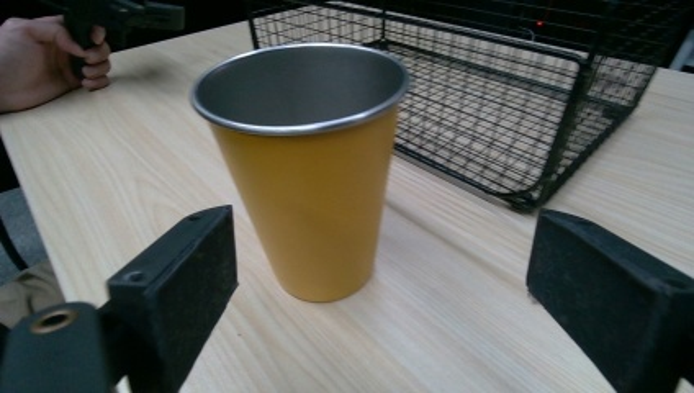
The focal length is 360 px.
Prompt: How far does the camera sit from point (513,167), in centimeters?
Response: Roughly 27.3 cm from the viewpoint.

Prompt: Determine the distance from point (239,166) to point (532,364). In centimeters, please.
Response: Around 15.6 cm, point to point.

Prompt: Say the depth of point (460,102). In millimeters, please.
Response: Somewhere near 357 mm.

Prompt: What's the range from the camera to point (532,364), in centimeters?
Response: It's about 16.2 cm away.

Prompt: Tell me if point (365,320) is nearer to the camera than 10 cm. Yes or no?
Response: no

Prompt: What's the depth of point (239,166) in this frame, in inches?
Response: It's roughly 5.1 in from the lens.

